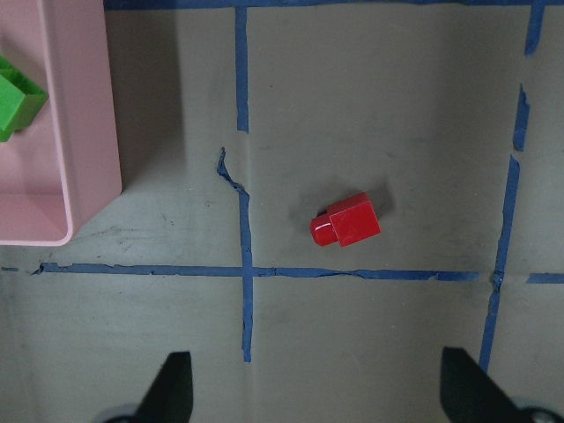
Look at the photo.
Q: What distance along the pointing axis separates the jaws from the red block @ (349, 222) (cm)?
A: About 18.9 cm.
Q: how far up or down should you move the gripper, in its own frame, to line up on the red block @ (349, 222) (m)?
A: You'd move 0.028 m up.
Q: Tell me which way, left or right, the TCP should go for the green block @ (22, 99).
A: Left, no doubt.
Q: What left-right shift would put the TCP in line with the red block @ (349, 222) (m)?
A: Just about 0.043 m to the right.
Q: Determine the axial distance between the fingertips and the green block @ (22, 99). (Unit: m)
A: About 0.184 m.
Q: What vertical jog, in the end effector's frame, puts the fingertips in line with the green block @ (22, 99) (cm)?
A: You'd move 12.9 cm up.
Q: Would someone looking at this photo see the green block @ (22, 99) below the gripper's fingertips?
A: No.
